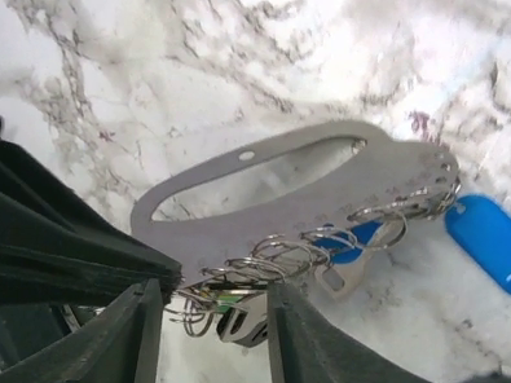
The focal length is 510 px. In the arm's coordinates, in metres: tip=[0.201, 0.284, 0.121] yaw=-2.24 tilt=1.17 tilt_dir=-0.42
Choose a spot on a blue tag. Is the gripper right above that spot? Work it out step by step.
Blue tag: at (510, 256)
Where the gripper would land: (334, 313)
Error right in the image: about 0.076 m
Error up in the image: about 0.018 m
Image right, in the arm's axes = (cos(yaw), sin(yaw)) = (cos(-2.24), sin(-2.24)) = (-0.620, -0.784)
Image up, in the arm's axes = (-sin(yaw), cos(yaw)) = (0.784, -0.620)
Move = error right * image right + error up * image up = 0.076 * (-0.620, -0.784) + 0.018 * (0.784, -0.620) = (-0.033, -0.071) m
Target = tip + move = (0.201, 0.284) + (-0.033, -0.071) = (0.168, 0.213) m
Distance to move = sqrt((-0.033)^2 + (-0.071)^2) = 0.078 m
Lined up (within 0.02 m)? 0.078 >= 0.02, so no
